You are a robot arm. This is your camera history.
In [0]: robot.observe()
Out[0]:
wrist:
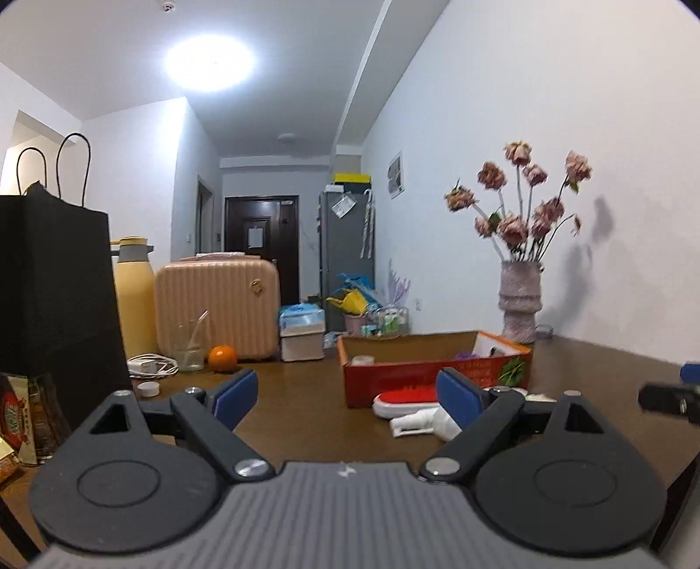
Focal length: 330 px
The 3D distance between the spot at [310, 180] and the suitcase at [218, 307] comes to 15.3 ft.
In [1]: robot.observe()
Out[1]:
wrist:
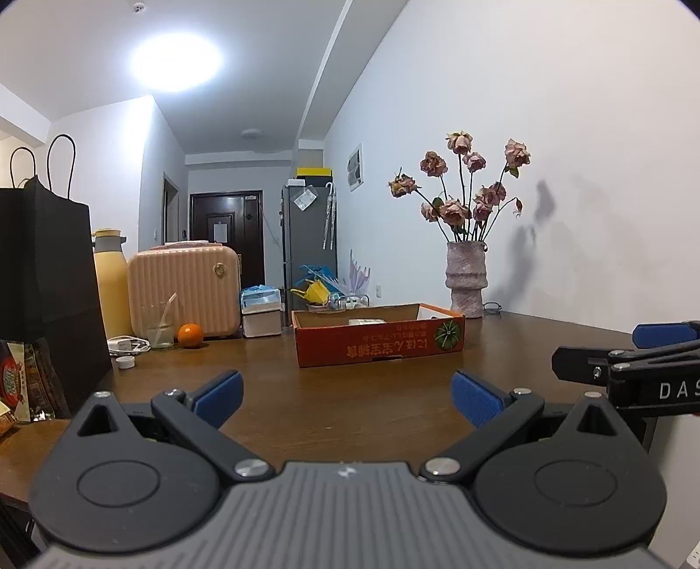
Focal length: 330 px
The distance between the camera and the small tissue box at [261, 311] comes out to 2.7 ft.
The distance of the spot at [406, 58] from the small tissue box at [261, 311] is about 5.8 ft.
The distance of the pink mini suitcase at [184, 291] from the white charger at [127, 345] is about 0.7 ft.
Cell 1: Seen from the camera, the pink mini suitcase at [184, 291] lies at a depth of 2.5 ft.
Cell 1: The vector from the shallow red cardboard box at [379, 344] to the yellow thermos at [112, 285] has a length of 2.3 ft.
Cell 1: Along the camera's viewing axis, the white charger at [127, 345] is 2.0 ft out.
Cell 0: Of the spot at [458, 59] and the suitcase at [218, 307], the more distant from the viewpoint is the spot at [458, 59].
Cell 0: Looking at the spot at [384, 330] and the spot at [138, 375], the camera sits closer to the spot at [138, 375].
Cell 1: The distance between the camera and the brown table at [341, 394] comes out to 1.4 ft.
